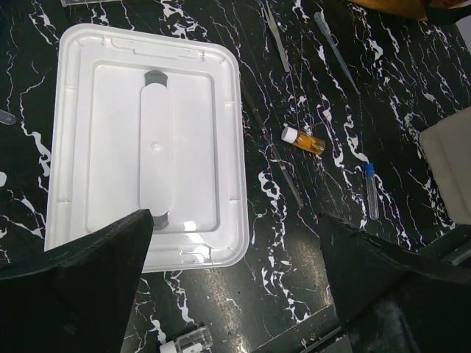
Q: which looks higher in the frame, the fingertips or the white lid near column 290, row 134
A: The white lid near column 290, row 134 is higher in the frame.
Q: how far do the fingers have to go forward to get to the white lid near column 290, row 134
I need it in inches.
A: About 8.9 in, forward only.
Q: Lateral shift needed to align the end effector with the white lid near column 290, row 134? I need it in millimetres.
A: 75 mm right, approximately.
